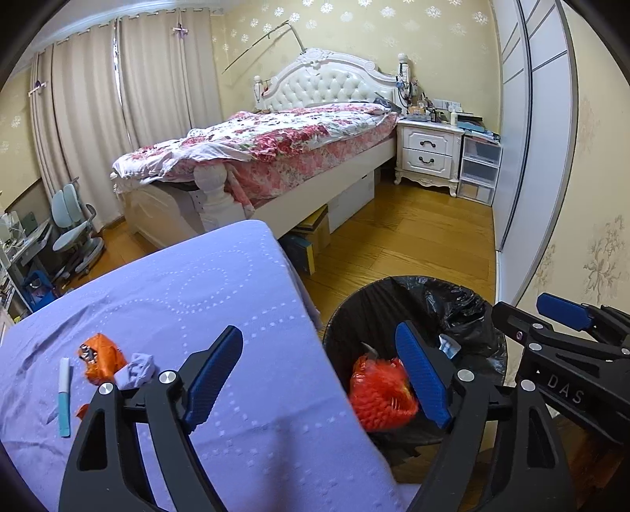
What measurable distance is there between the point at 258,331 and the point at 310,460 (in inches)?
4.17

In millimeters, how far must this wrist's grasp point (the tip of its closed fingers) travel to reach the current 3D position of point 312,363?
41

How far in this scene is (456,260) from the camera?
1.13 meters

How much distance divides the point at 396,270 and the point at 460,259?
15.35 inches

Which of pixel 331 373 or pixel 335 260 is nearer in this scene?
pixel 331 373

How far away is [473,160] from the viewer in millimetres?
1473

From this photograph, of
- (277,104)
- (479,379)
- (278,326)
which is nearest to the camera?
(479,379)

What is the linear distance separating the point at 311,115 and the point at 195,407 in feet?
5.18

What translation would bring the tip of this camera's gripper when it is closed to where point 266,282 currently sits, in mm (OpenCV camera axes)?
(-46, -18, 91)

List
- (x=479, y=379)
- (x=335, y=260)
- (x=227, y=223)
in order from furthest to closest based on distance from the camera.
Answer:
(x=335, y=260) > (x=227, y=223) > (x=479, y=379)

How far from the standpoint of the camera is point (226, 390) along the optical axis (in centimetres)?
14.3

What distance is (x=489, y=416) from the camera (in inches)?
2.12

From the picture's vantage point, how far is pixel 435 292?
37.7 centimetres

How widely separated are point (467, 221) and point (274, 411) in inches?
67.76

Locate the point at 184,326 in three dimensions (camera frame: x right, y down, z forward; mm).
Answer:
(-119, 56, 191)

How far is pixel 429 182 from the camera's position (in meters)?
1.76

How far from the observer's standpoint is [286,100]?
234.1 centimetres

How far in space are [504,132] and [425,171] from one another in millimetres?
788

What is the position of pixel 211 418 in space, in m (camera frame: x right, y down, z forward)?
(-0.071, 0.103, 0.127)

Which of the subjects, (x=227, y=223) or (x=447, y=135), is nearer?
(x=227, y=223)

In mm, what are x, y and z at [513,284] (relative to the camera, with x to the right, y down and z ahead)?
(800, 81, 741)

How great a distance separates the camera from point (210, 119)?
2637 mm

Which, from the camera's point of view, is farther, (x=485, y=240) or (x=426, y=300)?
(x=485, y=240)

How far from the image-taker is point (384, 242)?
1302 millimetres

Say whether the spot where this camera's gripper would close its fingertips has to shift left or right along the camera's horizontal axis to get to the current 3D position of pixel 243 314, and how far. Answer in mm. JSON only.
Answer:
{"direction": "left", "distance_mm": 62}

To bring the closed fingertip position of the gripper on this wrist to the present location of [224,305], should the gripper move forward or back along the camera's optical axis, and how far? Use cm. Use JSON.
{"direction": "forward", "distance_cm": 7.6}

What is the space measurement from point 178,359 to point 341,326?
244mm
